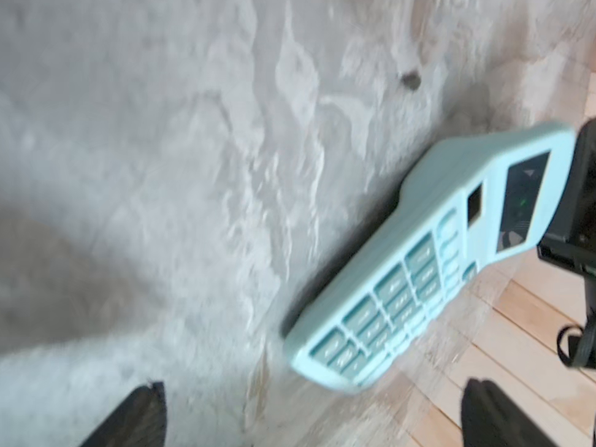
Teleop check — nudging the hand 10 cm forward, would it still be short of the light blue calculator?
a) Yes
b) No
b
Exercise: find the lateral displacement from the fingertips to the light blue calculator.
a) 6.8 cm to the left
b) 6.8 cm to the right
b
